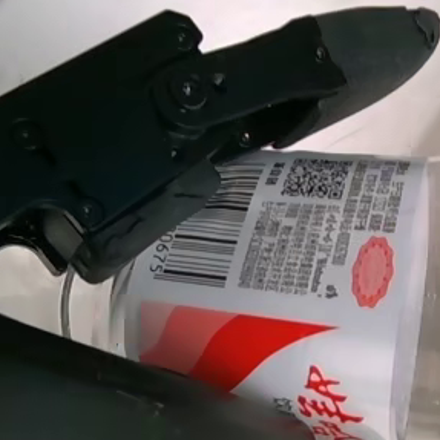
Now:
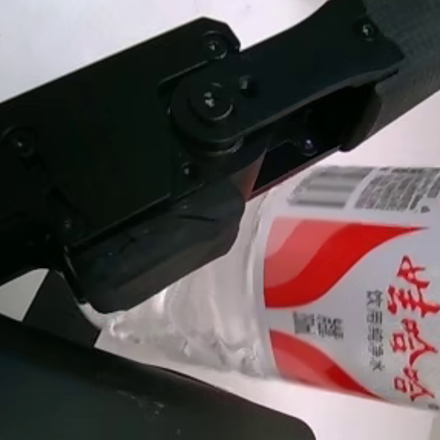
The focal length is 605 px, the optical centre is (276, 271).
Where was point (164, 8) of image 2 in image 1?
out of view
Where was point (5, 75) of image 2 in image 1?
out of view
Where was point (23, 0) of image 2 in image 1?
out of view
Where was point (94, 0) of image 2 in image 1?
out of view
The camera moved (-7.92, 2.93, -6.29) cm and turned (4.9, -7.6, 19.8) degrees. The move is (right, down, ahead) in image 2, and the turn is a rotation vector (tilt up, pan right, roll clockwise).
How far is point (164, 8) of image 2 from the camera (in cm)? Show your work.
In image 1: out of view, so can't triangulate
Depth by eye ≈ 20.2 cm
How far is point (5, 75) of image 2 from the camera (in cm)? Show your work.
In image 1: out of view, so can't triangulate
Depth by eye ≈ 15.1 cm
